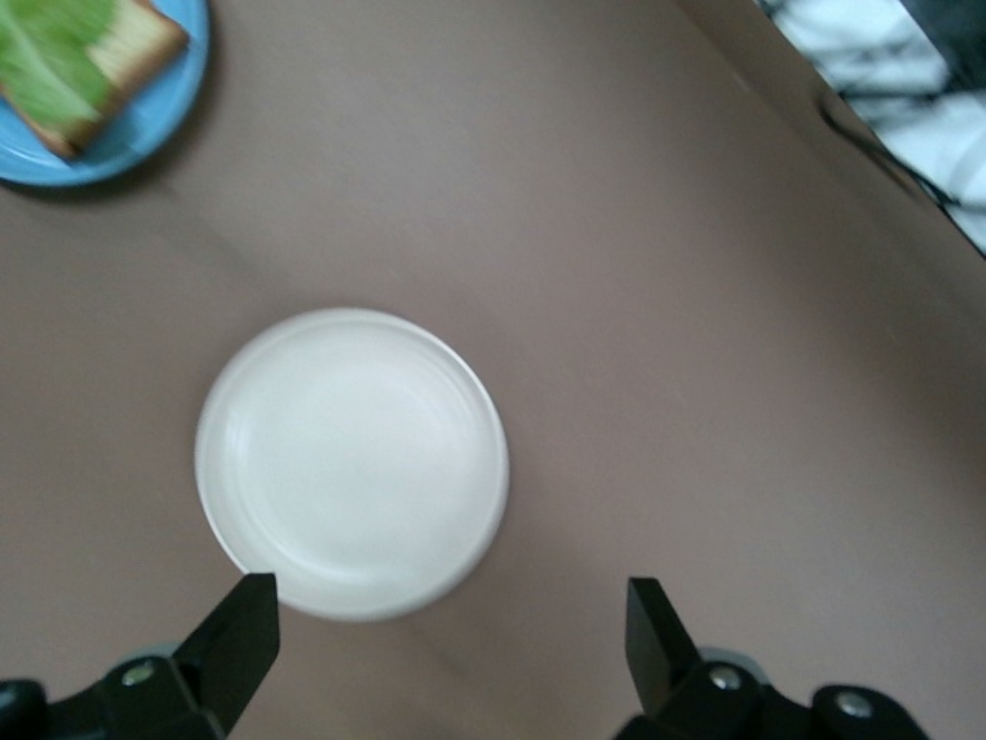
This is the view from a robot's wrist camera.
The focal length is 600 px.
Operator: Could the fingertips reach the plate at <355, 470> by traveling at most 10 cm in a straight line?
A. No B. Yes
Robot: A
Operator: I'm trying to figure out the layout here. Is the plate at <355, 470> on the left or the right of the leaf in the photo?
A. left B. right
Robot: B
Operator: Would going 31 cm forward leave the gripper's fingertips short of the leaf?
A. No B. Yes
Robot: A
